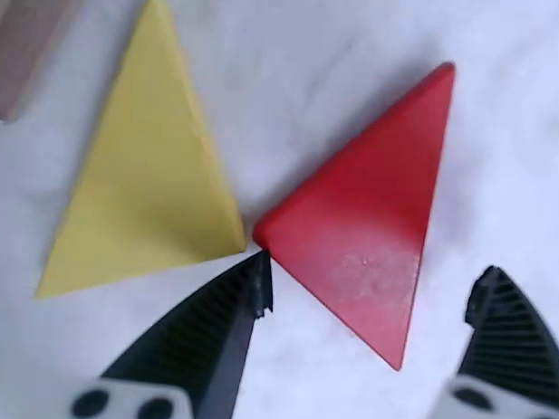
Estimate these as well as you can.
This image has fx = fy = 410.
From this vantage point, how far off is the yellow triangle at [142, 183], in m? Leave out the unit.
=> 0.113
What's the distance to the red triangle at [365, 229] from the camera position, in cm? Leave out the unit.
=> 11.4
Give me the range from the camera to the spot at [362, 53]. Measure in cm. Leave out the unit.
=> 10.1
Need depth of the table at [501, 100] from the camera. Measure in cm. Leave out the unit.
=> 10.5
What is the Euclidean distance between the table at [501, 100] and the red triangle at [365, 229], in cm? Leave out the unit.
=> 4.8
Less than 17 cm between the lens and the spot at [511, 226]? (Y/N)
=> Y
